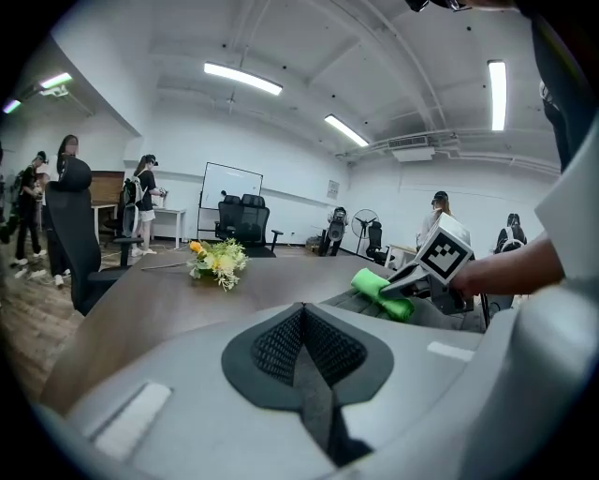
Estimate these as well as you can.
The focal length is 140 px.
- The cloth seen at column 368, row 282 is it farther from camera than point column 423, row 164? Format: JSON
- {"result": false}
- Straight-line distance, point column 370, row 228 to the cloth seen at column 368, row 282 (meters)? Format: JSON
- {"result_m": 3.15}
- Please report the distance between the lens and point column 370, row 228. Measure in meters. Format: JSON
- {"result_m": 3.08}
